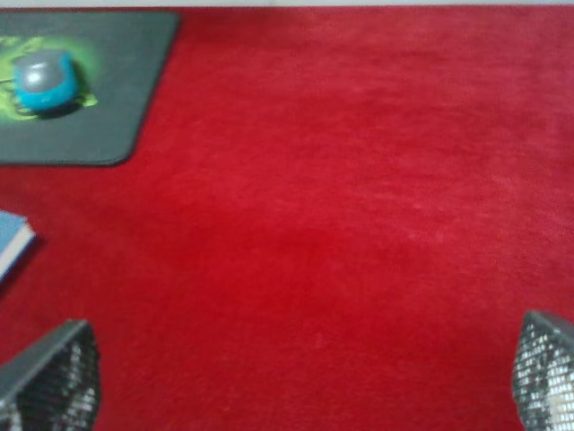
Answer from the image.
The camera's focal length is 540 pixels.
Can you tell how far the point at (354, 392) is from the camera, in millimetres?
I'd estimate 356 mm.
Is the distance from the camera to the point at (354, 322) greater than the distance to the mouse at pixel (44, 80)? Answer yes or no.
no
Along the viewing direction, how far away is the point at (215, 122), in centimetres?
About 52.8 cm.
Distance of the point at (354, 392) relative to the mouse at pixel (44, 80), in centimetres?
They're about 41.0 cm apart.
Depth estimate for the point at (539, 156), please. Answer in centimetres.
The point at (539, 156) sits about 47.0 cm away.
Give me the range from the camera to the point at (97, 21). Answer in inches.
Maybe 25.2 in.
